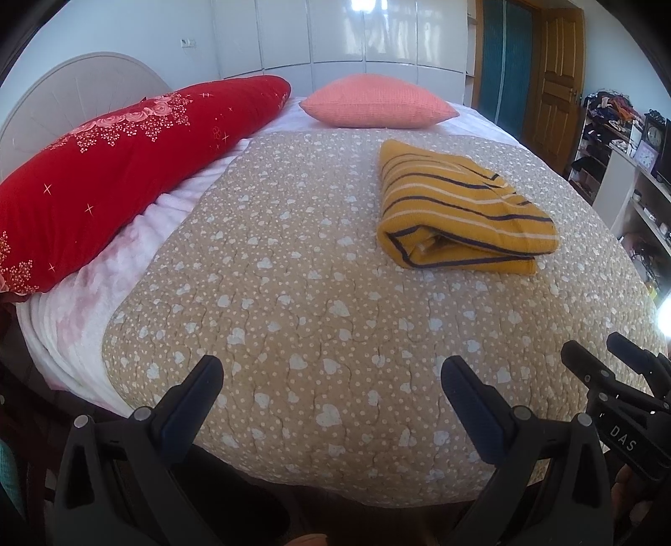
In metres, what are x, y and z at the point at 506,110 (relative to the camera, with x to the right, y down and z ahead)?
(2.135, -2.088, 2.084)

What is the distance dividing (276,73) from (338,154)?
1926 mm

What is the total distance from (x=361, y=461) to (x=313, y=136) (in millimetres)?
609

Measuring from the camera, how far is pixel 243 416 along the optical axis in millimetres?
171

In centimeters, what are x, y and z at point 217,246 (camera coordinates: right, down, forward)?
(-14.5, -4.4, 30.0)

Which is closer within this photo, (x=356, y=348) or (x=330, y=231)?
(x=356, y=348)

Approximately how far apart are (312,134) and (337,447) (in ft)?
2.010

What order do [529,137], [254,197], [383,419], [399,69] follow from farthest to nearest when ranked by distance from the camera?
[529,137] > [399,69] > [254,197] > [383,419]

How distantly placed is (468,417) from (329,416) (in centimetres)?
11.6

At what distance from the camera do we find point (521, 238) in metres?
0.214

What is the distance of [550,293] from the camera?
0.722 feet

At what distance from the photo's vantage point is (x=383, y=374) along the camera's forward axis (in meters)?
0.184

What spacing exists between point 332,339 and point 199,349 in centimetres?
11.8

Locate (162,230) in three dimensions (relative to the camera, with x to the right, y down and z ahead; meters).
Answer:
(-0.276, -0.083, 0.347)

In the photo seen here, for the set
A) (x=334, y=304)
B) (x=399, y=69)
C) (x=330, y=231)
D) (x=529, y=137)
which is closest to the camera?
(x=334, y=304)

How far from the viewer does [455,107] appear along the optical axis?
946 mm

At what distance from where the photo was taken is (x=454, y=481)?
13.7 centimetres

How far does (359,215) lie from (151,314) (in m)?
0.278

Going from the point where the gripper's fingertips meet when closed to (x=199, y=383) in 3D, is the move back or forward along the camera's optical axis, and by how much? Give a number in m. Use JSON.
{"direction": "back", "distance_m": 0.047}

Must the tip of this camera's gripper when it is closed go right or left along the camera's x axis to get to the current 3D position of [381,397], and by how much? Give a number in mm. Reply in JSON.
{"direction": "right", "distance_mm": 36}

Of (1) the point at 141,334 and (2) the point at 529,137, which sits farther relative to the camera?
(2) the point at 529,137

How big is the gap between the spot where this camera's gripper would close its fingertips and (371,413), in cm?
7.5

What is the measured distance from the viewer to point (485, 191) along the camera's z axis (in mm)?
244

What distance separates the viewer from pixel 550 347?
7.01 inches

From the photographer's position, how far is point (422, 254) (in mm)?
247

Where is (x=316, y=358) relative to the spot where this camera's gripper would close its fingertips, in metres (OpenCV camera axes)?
(-0.012, 0.025, 0.063)

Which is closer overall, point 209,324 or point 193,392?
point 193,392
